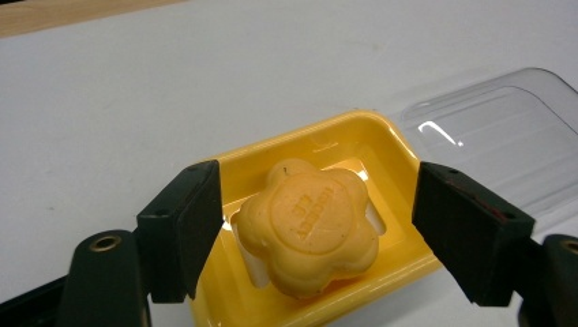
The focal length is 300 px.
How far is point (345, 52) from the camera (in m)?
0.249
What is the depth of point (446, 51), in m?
0.253
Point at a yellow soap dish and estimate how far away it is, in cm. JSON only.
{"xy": [381, 143], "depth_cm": 17.2}
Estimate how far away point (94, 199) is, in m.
0.179
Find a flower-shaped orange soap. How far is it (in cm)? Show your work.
Pixel: (310, 229)
Edges: (281, 163), (328, 283)
Size in pixels = √((328 - 281)² + (283 - 163)²) = 129 px
Physical size ≈ 5.8 cm
Depth = focal length × physical size / size in pixels = 300 × 5.8 / 129 = 13.5 cm
